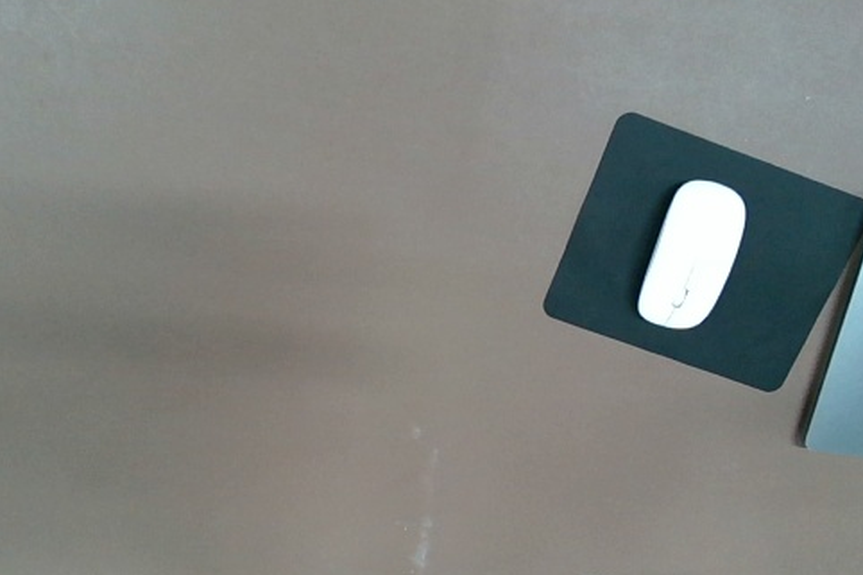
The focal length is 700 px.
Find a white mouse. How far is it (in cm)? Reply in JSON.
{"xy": [699, 239], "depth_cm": 50.2}
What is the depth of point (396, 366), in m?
0.563
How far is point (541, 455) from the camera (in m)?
0.583
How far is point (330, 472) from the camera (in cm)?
59.3
